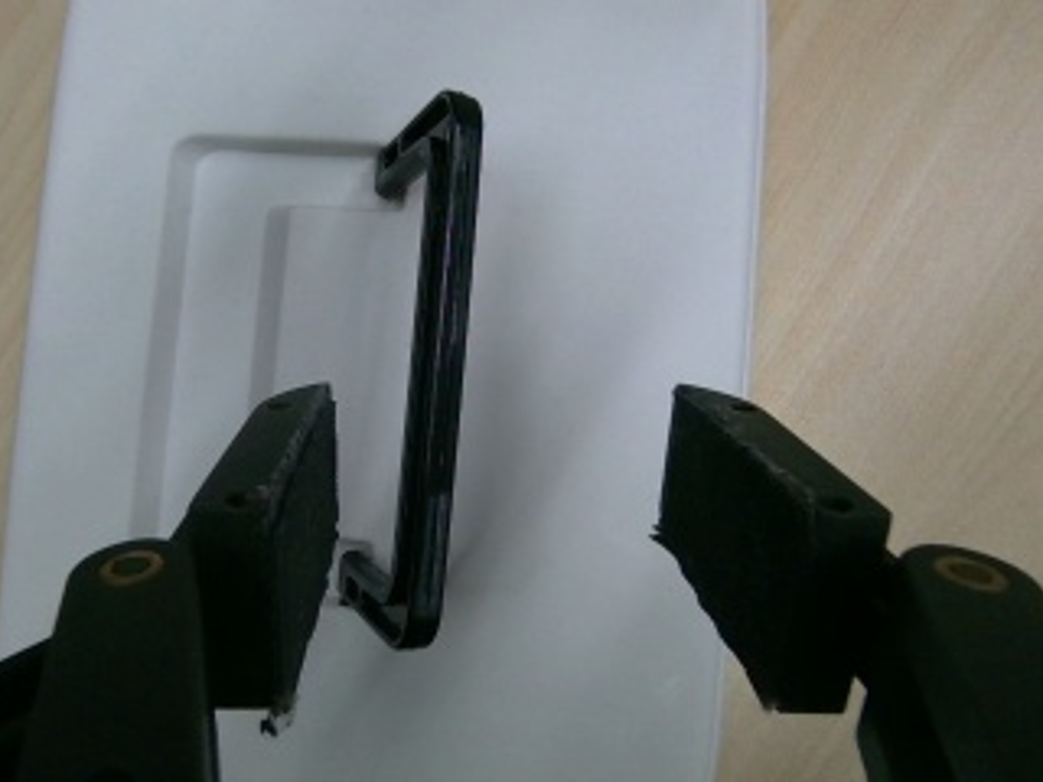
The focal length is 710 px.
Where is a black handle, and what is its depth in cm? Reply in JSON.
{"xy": [431, 151], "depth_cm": 13.7}
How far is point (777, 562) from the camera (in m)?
0.075
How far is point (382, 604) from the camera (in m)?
0.139
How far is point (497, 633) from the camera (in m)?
0.168
